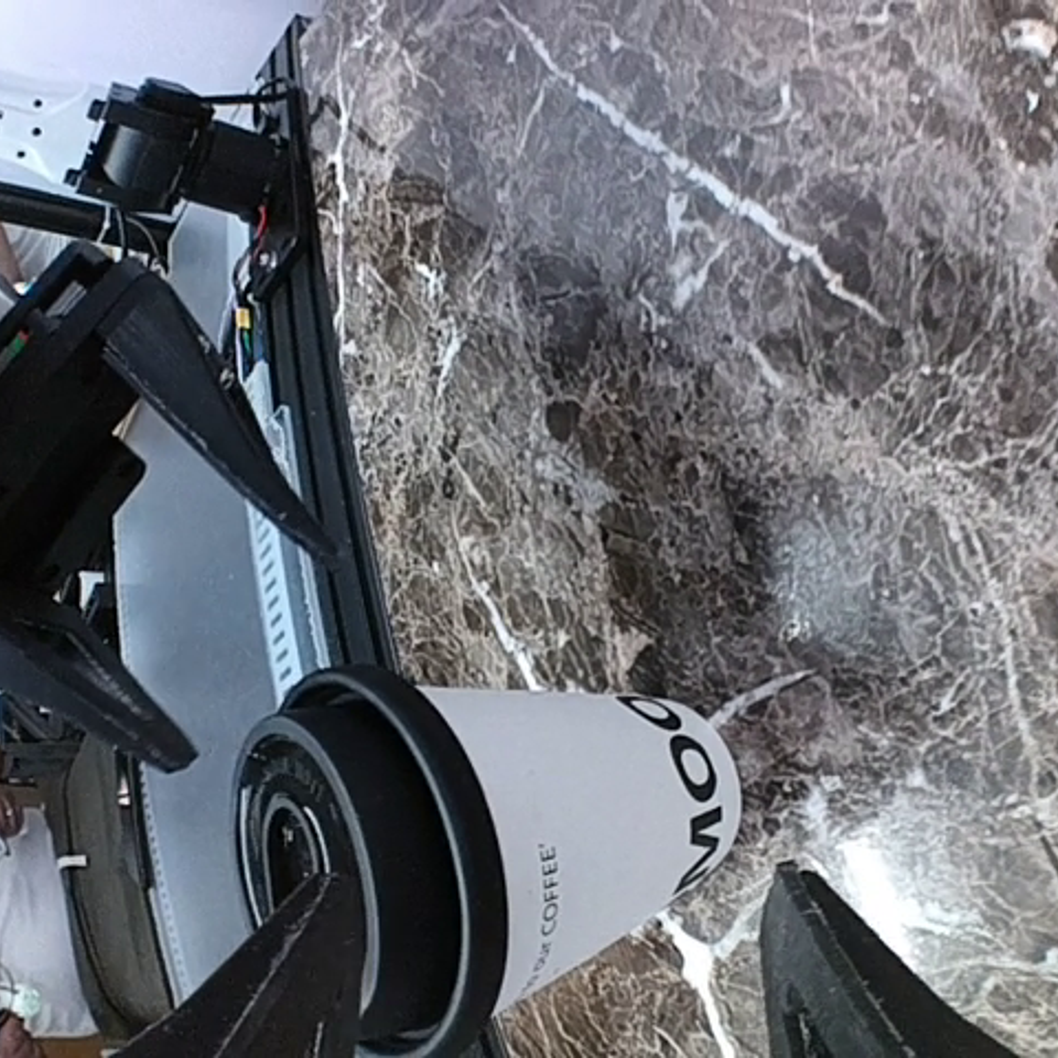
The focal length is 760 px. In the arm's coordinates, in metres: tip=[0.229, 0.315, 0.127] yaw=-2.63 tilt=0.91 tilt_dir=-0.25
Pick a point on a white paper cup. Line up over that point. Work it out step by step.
White paper cup: at (519, 825)
Where the gripper would land: (870, 771)
Error right in the image ≈ -0.032 m
Error up in the image ≈ 0.003 m
Image right, in the arm's axes = (cos(yaw), sin(yaw)) = (cos(-2.63), sin(-2.63)) = (-0.872, -0.490)
Image up, in the arm's axes = (-sin(yaw), cos(yaw)) = (0.490, -0.872)
Move = error right × image right + error up × image up = -0.032 × (-0.872, -0.490) + 0.003 × (0.490, -0.872) = (0.029, 0.013) m
New position = tip + move = (0.229, 0.315) + (0.029, 0.013) = (0.258, 0.328) m
Length of the move = √(0.029² + 0.013²) = 0.032 m
Already lined up (within 0.02 m)? 0.032 ≥ 0.02, so no
